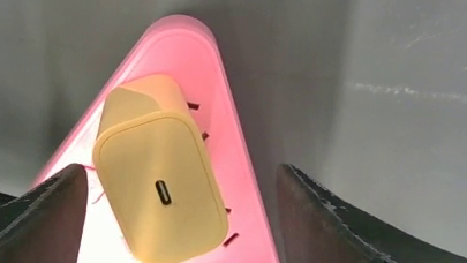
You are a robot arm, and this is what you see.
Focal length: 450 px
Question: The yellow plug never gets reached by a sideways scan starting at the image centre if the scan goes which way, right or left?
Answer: right

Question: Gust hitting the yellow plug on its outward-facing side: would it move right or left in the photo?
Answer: right

